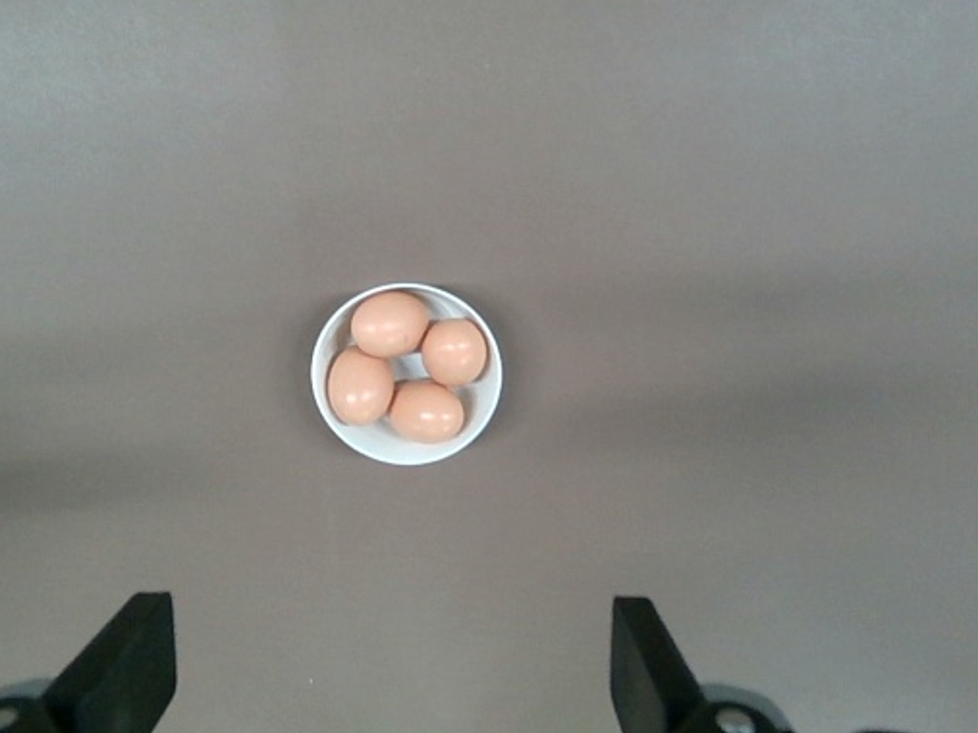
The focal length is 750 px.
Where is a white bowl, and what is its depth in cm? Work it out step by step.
Pixel: (377, 442)
Edge pixels: (311, 374), (500, 374)
Apparent size = 500 - 311 = 189 px
Physical size ≈ 12.0 cm
Depth = focal length * physical size / apparent size = 750 * 12.0 / 189 = 47.6 cm
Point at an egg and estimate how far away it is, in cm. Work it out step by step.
Pixel: (390, 323)
Edge pixels: (355, 310), (421, 337)
Apparent size = sqrt((421 - 355)^2 + (337 - 310)^2) = 71 px
Physical size ≈ 4.4 cm
Depth = focal length * physical size / apparent size = 750 * 4.4 / 71 = 46.5 cm
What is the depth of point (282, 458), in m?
0.53
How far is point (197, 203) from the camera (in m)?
0.48
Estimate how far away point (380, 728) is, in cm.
59.1
